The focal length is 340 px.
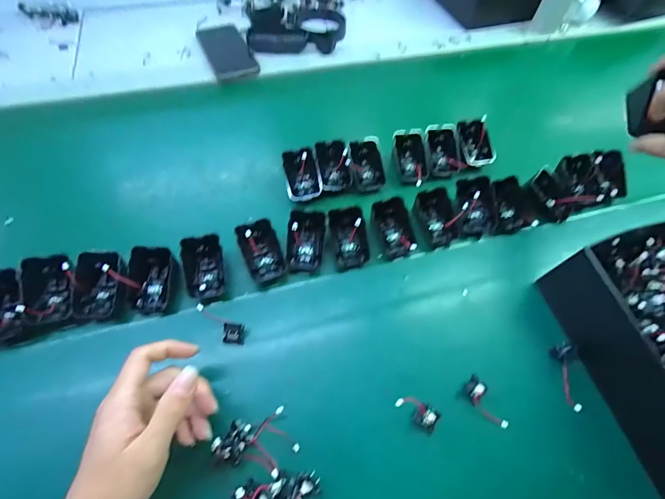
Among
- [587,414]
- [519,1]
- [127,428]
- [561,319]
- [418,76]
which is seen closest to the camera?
[127,428]

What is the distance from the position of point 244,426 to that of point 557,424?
29.9 cm

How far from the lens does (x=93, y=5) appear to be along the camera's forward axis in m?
0.69

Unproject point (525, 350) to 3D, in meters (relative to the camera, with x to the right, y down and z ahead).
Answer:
(0.204, 0.107, 0.364)

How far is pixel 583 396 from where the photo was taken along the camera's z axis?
0.34 metres

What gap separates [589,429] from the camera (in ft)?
1.09

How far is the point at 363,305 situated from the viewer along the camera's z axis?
1.287ft

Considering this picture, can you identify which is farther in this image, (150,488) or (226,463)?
(226,463)

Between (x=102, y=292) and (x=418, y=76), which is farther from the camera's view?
(x=418, y=76)

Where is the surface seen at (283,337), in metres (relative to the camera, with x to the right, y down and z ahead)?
(-0.053, 0.096, 0.372)

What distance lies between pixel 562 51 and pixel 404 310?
76.5cm

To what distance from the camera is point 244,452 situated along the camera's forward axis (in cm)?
30.6

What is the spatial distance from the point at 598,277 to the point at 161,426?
39.2cm

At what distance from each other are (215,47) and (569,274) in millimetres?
650

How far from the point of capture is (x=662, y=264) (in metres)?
0.36

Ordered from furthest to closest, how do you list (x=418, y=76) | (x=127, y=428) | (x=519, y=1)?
1. (x=418, y=76)
2. (x=519, y=1)
3. (x=127, y=428)

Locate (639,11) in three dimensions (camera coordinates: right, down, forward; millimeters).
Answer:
(658, -510, 737)

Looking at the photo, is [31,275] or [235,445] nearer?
[235,445]

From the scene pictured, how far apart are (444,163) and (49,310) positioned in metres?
0.51

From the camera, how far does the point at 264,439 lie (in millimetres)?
319

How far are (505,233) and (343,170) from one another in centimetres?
22.7

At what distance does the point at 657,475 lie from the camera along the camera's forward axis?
303mm

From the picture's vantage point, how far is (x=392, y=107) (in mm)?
877
